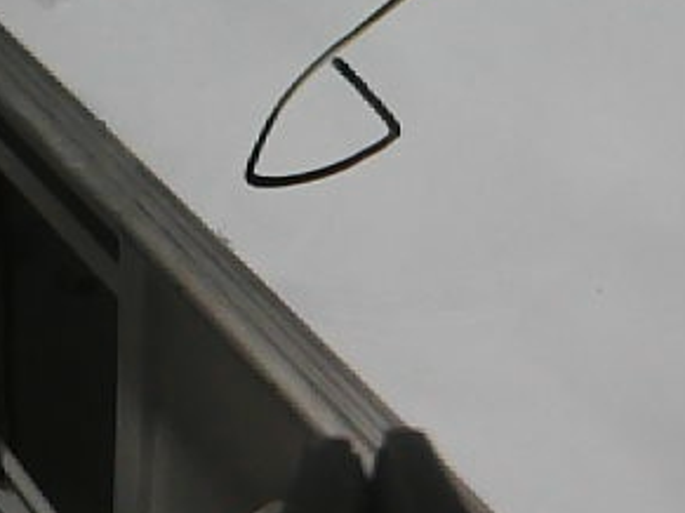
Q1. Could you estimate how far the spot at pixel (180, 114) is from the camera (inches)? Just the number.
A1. 14.3

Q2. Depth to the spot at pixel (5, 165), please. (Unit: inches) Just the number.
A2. 19.8

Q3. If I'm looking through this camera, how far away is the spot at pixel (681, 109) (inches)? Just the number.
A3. 11.6

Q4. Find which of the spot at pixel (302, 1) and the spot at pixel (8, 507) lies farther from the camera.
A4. spot at pixel (8, 507)

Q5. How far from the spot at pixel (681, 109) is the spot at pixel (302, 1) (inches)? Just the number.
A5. 4.9

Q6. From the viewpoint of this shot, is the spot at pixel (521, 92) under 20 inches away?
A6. Yes.

